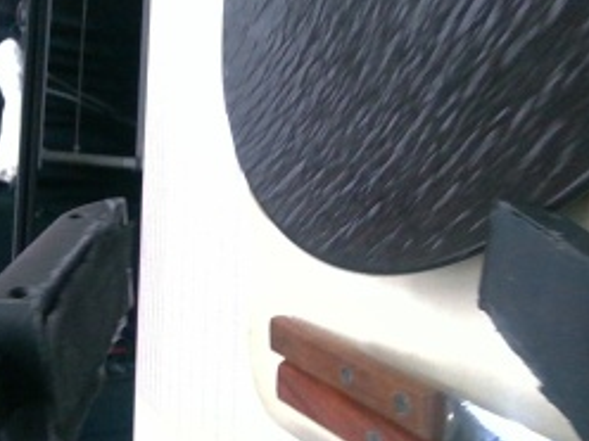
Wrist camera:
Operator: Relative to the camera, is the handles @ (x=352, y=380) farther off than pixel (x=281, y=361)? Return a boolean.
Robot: False
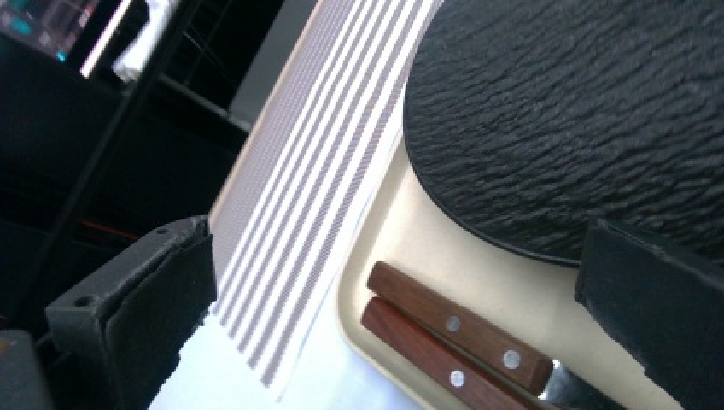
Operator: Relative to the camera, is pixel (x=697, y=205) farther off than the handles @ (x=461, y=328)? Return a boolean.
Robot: False
